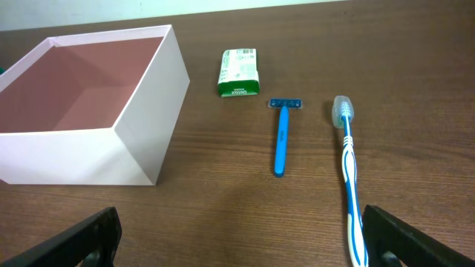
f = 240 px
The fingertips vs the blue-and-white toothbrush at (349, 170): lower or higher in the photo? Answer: The fingertips are lower in the photo.
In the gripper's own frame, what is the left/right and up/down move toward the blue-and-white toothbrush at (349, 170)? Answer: Move the gripper 4.3 inches right and 2.3 inches down.
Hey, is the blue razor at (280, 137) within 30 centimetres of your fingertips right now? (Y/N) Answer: Y
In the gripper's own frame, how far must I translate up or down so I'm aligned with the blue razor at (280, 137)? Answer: The up/down offset of the blue razor at (280, 137) from the tool axis, in gripper coordinates, is 1.8 inches down.
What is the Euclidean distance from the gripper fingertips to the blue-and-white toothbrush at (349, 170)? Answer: That's about 6.9 inches.
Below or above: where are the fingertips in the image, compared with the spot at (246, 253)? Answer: The fingertips appear above the spot at (246, 253) in the image.
